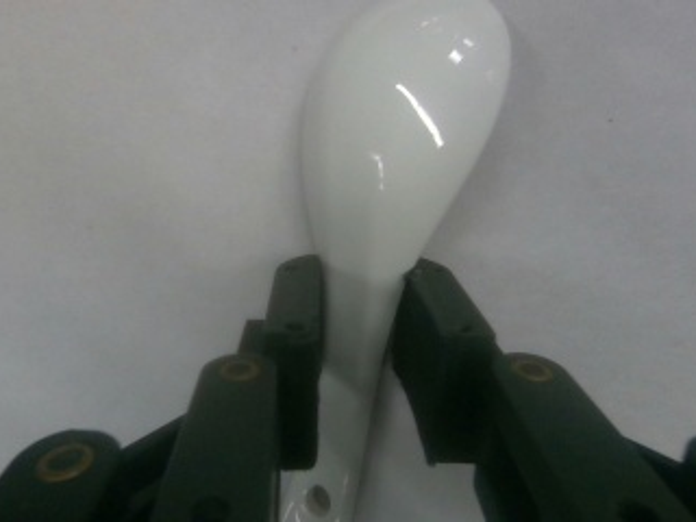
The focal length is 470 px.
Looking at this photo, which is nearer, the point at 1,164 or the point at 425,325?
the point at 425,325

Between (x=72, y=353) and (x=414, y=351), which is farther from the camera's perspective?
(x=72, y=353)

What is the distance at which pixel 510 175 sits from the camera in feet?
0.372

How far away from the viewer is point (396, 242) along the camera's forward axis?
0.089m

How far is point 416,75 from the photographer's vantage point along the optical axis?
0.283 ft

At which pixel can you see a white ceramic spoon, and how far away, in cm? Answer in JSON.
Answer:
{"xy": [401, 140], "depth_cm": 8.7}

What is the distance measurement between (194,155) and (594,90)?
0.312 ft

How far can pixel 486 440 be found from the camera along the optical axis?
0.229 feet

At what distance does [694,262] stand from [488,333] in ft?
0.247

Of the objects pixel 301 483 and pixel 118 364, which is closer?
pixel 301 483

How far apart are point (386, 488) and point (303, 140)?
0.283 ft

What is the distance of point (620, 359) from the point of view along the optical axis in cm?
11.6

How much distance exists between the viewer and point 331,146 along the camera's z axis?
0.087 metres

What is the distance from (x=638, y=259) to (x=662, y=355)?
2.4 centimetres

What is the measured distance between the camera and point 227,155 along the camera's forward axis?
0.111 meters

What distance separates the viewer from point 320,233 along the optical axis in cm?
9.1

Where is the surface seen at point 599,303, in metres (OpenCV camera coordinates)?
(0.059, 0.010, 0.116)

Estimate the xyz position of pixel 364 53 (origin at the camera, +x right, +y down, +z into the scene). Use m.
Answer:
(0.003, -0.038, 0.086)
